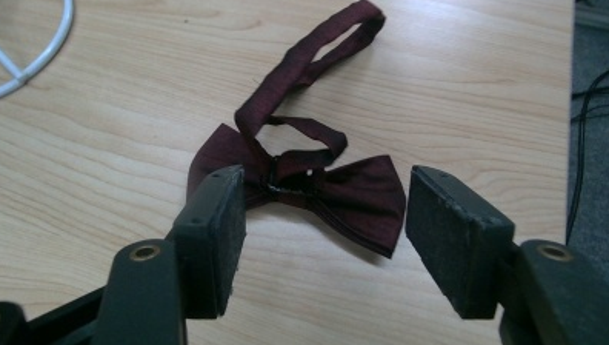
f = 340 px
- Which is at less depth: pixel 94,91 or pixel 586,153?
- Pixel 94,91.
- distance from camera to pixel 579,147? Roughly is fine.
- Approx. 901 mm.
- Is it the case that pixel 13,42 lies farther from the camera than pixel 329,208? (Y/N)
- Y.
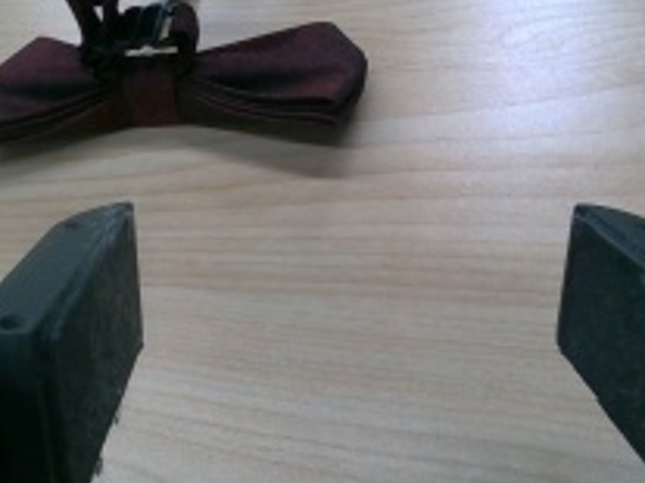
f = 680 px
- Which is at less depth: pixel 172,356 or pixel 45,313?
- Pixel 45,313.
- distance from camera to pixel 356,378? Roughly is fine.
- Approx. 137 mm.
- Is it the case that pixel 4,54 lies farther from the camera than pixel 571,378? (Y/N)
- Y.
